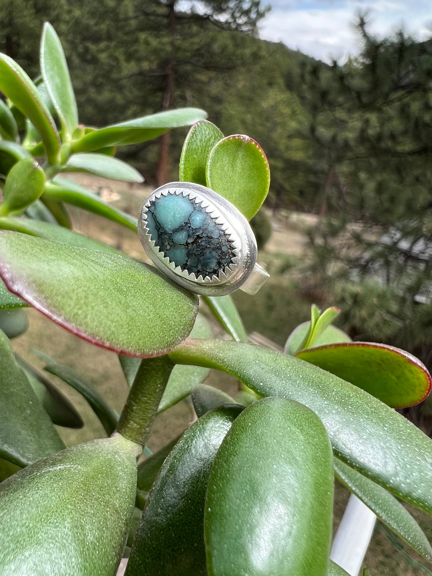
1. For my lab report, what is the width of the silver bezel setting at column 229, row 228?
1.5cm
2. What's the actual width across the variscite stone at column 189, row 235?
0.9cm
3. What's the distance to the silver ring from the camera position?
8.2cm
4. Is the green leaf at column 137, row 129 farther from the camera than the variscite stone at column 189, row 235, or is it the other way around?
the green leaf
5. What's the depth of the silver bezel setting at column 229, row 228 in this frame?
8.1cm
